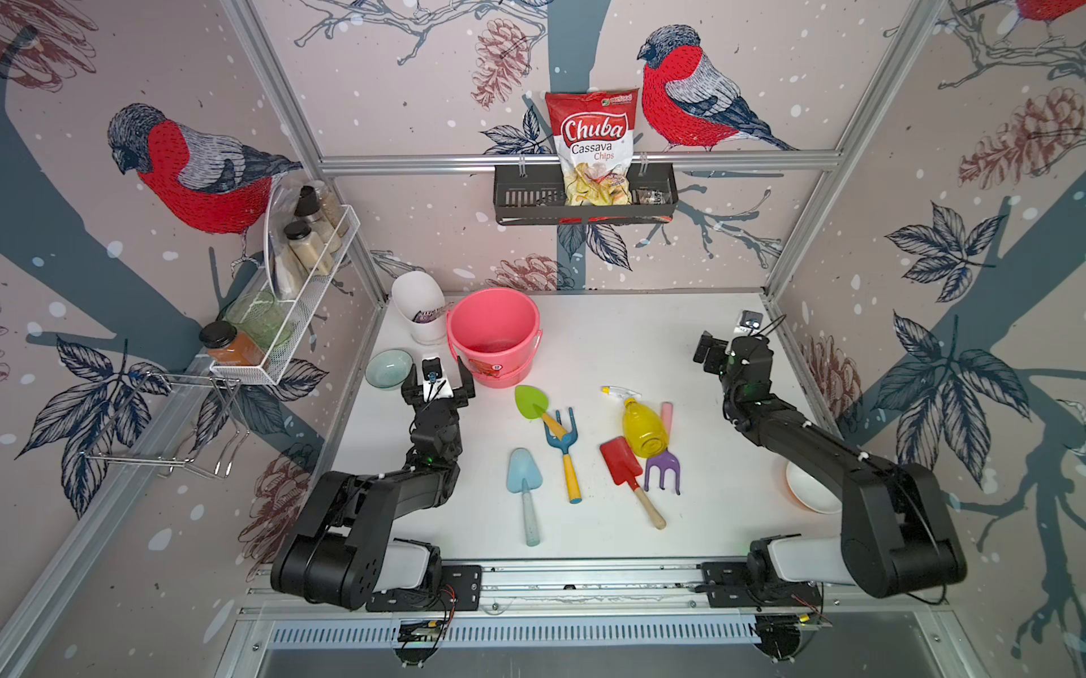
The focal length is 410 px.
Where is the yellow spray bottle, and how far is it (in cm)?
(646, 435), 85.1 cm
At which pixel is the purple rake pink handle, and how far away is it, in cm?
(666, 463), 89.1 cm
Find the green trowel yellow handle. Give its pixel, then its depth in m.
(532, 403), 1.000 m
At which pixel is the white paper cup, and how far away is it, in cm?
(418, 296), 105.0 cm
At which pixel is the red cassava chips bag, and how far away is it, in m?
(593, 129), 0.813 m
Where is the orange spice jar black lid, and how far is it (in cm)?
(227, 344), 60.3 cm
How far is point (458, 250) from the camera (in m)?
1.175
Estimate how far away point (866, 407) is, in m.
0.919
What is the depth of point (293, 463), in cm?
87.7
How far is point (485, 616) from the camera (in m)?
0.722
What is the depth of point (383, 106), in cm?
89.7
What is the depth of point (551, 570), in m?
0.777
